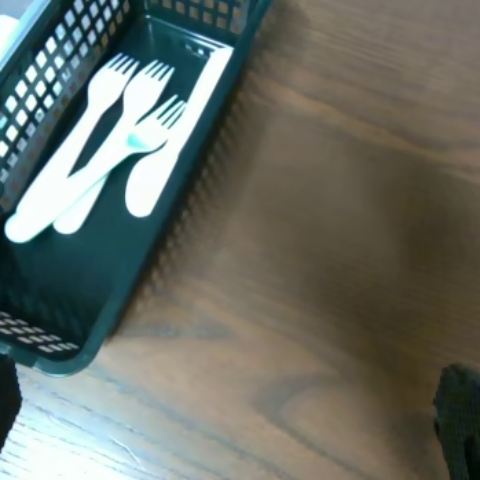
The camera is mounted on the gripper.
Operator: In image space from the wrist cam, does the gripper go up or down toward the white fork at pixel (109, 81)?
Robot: Up.
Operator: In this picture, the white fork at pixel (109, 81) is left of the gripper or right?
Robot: Left.
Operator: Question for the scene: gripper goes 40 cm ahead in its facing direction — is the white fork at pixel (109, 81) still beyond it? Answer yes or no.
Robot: No.
